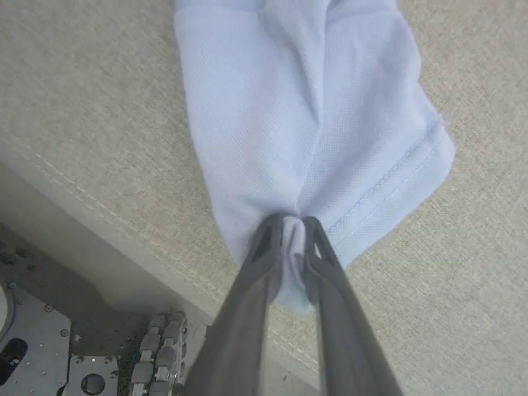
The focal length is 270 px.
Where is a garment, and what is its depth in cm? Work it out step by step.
Pixel: (323, 143)
Opposite edges: (201, 167), (429, 103)
Size in the image = √((429 − 201)² + (167 − 103)²) = 237 px
Actual size ≈ 10.4 cm
Depth = focal length × actual size ÷ size in the image = 270 × 10.4 ÷ 237 = 11.8 cm
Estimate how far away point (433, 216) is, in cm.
14.8
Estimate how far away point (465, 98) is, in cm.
14.3
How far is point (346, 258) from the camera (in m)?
0.132
